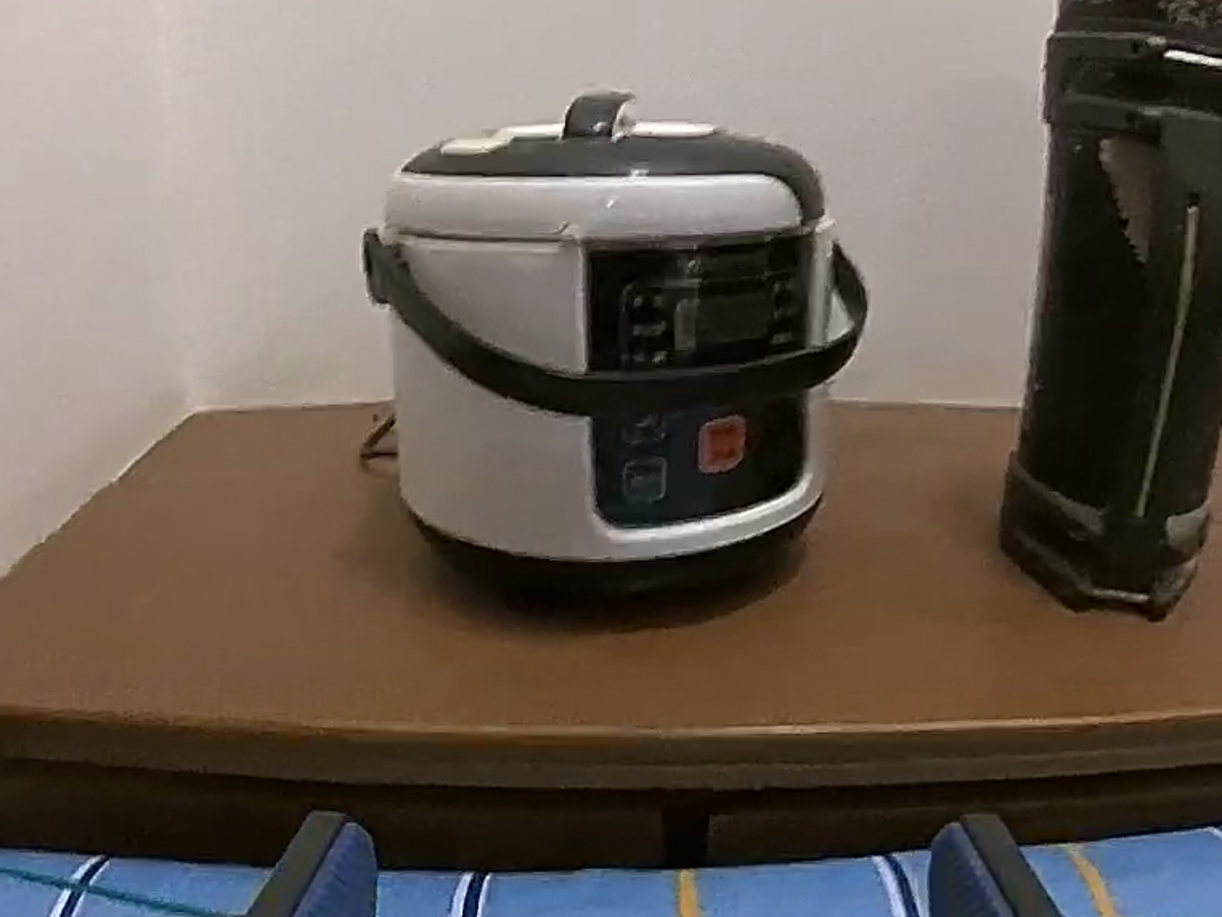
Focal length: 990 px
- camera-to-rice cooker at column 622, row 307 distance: 0.368 metres
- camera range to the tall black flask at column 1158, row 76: 0.339 metres
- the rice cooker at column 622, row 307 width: 0.220 metres
